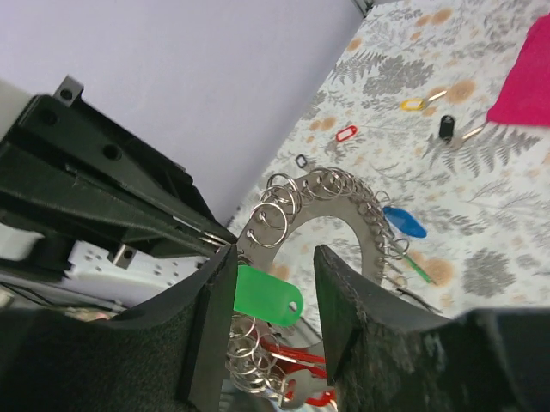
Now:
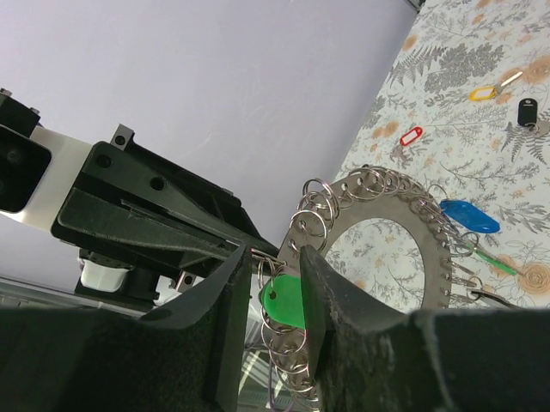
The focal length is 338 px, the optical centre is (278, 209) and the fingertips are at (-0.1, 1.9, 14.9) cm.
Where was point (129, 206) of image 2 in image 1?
[75, 173]
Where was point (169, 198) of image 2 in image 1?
[124, 170]
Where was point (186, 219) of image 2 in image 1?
[142, 195]
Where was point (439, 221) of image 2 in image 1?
[380, 225]
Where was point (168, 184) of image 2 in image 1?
[123, 155]
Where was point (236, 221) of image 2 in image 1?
[190, 200]
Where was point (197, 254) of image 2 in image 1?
[149, 232]
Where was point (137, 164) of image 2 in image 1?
[88, 126]
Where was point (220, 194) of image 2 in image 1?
[173, 169]
